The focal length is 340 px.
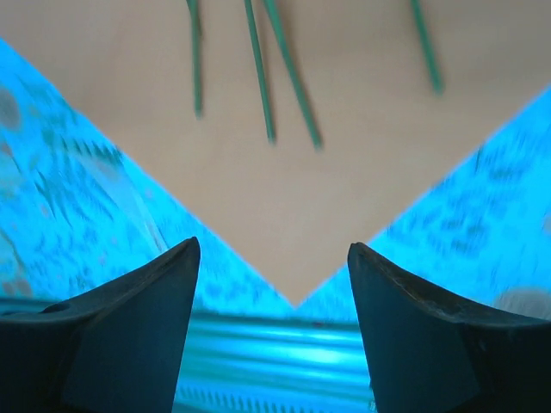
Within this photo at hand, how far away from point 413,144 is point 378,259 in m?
0.144

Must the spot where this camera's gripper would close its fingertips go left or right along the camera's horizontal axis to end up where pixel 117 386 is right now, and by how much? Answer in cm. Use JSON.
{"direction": "left", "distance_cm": 3.4}

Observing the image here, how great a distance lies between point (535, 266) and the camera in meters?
0.232

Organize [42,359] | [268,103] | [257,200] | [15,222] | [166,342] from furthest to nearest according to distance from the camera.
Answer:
1. [15,222]
2. [257,200]
3. [268,103]
4. [166,342]
5. [42,359]

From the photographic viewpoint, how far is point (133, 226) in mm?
364

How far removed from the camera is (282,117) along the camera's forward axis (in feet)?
0.858

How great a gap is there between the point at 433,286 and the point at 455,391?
33 mm

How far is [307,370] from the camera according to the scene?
0.344 m

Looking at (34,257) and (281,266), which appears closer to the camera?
(281,266)

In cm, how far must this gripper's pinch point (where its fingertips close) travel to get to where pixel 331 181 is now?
13.0

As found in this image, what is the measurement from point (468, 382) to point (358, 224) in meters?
0.212

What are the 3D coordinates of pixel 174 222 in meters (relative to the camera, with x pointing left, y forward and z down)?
(0.104, 0.341, 0.017)

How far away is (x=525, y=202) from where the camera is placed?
0.726ft

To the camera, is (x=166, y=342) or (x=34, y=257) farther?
(x=34, y=257)

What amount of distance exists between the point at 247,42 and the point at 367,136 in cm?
11.3

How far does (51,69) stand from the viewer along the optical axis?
1.084ft

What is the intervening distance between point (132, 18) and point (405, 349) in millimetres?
313

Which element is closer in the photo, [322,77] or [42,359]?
[42,359]

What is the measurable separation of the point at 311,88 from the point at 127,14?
17.0cm

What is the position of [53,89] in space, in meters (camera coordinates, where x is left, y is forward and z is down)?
(0.226, 0.338, -0.117)

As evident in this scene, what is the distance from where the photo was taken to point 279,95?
256 mm

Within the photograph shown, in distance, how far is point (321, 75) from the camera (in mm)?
240

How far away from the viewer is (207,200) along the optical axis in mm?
316

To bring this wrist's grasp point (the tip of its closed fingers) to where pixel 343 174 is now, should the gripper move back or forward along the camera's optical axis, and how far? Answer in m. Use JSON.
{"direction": "forward", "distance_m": 0.110}

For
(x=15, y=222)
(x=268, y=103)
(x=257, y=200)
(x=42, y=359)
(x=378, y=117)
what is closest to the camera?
(x=42, y=359)

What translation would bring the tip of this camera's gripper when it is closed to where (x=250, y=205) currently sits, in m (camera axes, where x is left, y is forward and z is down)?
(0.021, 0.151, -0.019)

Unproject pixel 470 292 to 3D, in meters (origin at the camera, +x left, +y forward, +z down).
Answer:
(-0.147, 0.255, 0.067)
